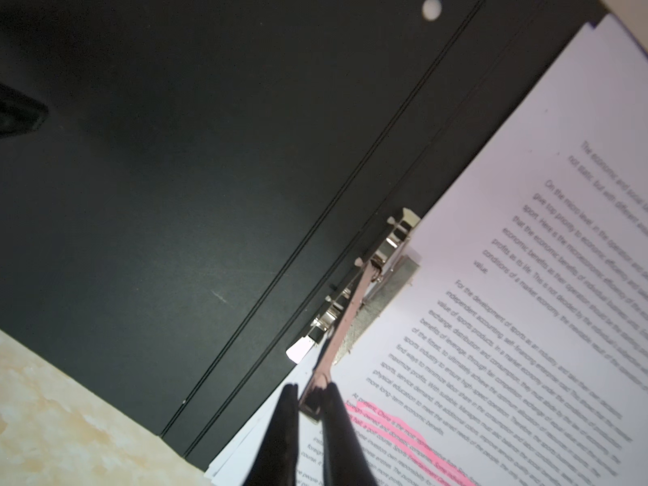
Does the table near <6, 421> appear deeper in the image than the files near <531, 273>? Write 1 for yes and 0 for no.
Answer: 1
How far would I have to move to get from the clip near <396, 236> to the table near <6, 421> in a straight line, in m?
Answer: Best guess: 0.284 metres.
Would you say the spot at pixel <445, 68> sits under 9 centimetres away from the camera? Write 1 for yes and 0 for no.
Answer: 0
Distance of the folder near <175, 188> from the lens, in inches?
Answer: 5.4 inches or so.
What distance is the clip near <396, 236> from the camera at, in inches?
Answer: 5.3 inches, roughly.
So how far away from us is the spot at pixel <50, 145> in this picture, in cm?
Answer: I'd estimate 13.1 centimetres.
